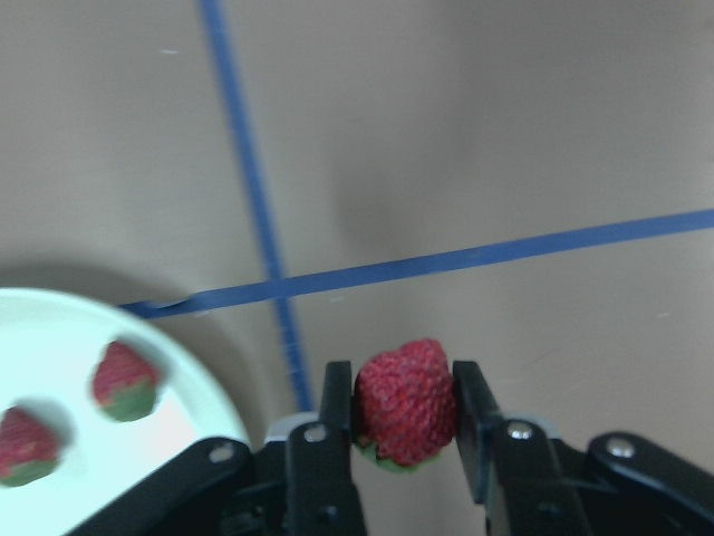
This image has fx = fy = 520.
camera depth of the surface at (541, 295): 0.273 meters.
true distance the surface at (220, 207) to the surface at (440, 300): 0.119 meters.
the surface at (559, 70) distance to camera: 0.247 meters.
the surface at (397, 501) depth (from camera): 0.298 meters.
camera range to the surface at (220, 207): 0.250 meters.
